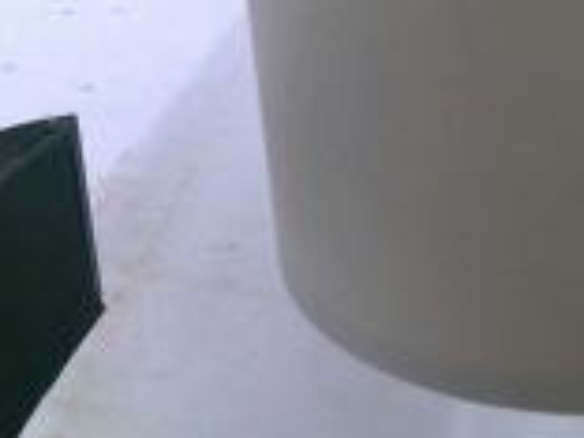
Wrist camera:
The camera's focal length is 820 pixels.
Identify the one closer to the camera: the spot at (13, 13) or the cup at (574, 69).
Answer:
The cup at (574, 69).
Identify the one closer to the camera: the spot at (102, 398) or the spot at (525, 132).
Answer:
The spot at (525, 132).
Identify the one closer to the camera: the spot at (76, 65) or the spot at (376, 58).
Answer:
The spot at (376, 58).
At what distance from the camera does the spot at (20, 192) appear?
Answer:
Approx. 8.3 centimetres.
